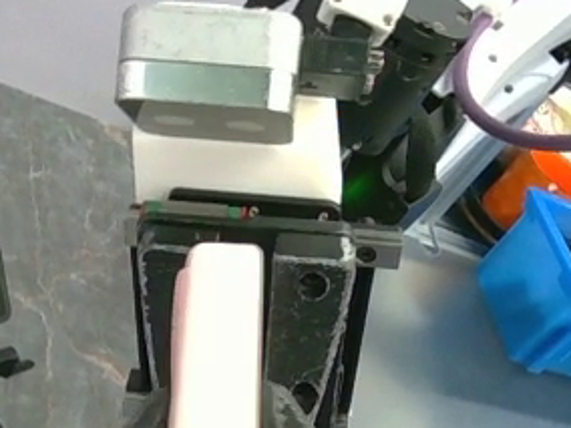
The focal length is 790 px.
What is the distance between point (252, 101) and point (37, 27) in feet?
1.973

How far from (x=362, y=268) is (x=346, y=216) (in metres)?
0.118

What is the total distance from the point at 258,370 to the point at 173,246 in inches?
3.88

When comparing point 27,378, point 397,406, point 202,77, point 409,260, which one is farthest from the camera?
point 409,260

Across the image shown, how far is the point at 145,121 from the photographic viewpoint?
0.193 metres

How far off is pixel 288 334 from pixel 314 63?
72 mm

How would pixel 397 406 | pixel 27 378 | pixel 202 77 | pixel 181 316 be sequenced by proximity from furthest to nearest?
pixel 397 406, pixel 27 378, pixel 202 77, pixel 181 316

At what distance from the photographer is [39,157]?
0.662 metres

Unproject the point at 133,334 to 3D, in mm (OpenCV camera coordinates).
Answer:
(-113, 90, 574)

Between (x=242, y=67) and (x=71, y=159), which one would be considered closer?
(x=242, y=67)

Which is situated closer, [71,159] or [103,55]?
[71,159]

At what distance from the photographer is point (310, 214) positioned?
0.227 m

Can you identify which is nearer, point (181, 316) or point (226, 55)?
point (181, 316)

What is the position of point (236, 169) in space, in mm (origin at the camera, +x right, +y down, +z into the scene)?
(-14, -12, 221)

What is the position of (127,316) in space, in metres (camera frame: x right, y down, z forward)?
(-0.119, 0.077, 0.584)

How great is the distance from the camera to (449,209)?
3.122 ft

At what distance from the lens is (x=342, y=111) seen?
0.905ft

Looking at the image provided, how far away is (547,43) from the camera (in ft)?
1.417

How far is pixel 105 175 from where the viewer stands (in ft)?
2.258

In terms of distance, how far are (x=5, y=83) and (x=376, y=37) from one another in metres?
0.581

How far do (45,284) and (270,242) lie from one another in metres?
0.390

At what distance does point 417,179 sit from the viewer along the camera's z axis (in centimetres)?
35.7

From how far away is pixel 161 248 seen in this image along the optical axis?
208mm
